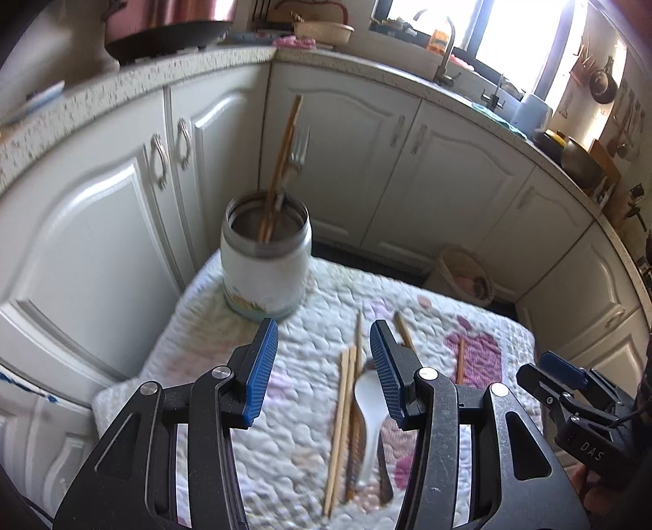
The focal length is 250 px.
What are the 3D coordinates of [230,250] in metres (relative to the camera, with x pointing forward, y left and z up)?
(0.222, 0.085, 0.015)

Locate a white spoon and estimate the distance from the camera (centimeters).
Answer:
(369, 404), 24.4 centimeters

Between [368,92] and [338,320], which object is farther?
[368,92]

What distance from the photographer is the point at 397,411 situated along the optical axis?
0.228ft

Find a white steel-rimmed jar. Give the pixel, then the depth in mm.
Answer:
(267, 261), 219 mm

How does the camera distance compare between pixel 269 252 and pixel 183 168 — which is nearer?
pixel 269 252

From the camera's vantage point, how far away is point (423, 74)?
85.1 cm

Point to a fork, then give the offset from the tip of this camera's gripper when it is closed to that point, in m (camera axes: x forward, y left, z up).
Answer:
(298,151), offset (0.117, 0.026, 0.158)

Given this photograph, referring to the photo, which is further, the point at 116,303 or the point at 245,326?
the point at 116,303

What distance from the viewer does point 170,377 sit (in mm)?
221

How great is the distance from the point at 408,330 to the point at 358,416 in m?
0.142

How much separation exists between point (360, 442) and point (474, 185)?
82.6 cm

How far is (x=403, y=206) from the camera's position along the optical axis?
855 millimetres

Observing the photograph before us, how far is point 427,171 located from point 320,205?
1.366 ft

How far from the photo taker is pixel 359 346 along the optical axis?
295 mm

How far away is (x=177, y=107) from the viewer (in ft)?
1.041

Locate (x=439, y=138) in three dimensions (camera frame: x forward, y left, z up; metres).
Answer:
(0.633, -0.355, 0.392)

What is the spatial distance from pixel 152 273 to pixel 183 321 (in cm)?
23.8

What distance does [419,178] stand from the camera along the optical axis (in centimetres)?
75.8

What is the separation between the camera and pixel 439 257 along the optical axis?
0.843m
